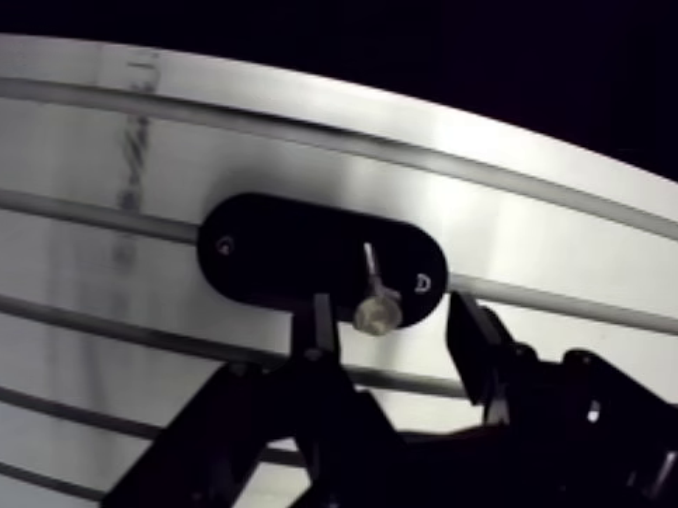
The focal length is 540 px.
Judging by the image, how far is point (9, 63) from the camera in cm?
19.2

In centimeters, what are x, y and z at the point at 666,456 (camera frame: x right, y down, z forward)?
(7.2, 4.3, 9.6)

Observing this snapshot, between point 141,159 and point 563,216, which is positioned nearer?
point 141,159

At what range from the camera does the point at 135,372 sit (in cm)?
22.9

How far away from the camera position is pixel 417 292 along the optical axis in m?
0.222

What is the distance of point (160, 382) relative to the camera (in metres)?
0.231

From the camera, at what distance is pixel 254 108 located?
21.0cm

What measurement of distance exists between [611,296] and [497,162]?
94mm

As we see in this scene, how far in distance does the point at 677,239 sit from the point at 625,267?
4.1 centimetres

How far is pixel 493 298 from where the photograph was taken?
0.245 meters

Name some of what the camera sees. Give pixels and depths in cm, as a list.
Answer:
- black oval holder (282, 251): 21.4 cm
- small silver bolt (376, 308): 17.8 cm

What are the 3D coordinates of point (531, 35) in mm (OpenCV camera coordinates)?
(87, -97, 217)

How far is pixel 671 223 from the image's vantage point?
24.7 cm

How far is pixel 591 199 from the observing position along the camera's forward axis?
0.239 metres

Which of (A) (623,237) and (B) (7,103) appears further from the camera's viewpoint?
(A) (623,237)

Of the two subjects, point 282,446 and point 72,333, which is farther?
point 282,446

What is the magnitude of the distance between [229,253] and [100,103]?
86mm

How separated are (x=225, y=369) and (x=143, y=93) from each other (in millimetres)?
132
